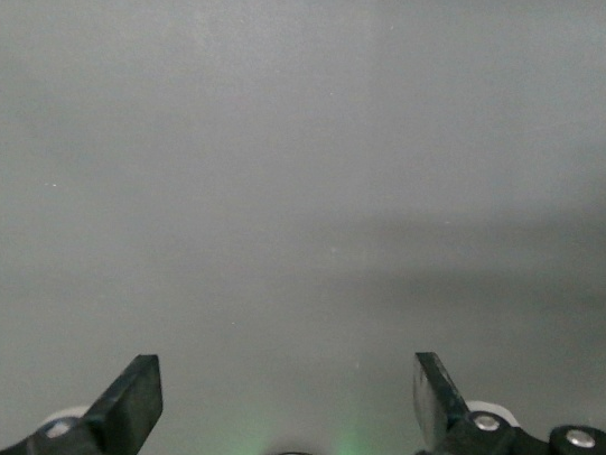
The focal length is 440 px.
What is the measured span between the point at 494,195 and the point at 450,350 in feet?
0.762

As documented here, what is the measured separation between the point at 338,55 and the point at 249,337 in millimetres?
408

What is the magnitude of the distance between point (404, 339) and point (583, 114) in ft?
1.239

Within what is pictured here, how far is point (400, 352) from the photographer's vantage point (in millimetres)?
631

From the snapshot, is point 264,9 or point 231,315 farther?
point 231,315

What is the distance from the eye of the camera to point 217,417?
2.239 feet

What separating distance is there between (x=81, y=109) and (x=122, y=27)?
0.387 feet

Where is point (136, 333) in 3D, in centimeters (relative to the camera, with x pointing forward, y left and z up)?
(64.9, 24.6, -15.6)

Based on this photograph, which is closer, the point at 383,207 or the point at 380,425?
the point at 383,207

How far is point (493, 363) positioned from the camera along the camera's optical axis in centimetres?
62.7

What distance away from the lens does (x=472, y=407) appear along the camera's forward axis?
2.128 feet

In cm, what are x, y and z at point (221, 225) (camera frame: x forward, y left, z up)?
(59.6, 11.1, 0.3)

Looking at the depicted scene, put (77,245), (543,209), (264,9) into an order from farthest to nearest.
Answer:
1. (77,245)
2. (543,209)
3. (264,9)

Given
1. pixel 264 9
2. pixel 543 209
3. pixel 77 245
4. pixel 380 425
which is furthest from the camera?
pixel 380 425

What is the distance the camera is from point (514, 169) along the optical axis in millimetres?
550

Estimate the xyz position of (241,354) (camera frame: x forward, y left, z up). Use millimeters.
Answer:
(649, 91, -188)

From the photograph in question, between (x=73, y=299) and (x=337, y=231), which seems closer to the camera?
(x=337, y=231)

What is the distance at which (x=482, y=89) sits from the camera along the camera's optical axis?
1.724 feet

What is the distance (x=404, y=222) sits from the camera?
57.8 centimetres

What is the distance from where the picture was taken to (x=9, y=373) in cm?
68.0

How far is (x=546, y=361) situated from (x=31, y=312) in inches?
29.79

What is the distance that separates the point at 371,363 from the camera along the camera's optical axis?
64.0cm

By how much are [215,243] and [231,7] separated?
302 mm
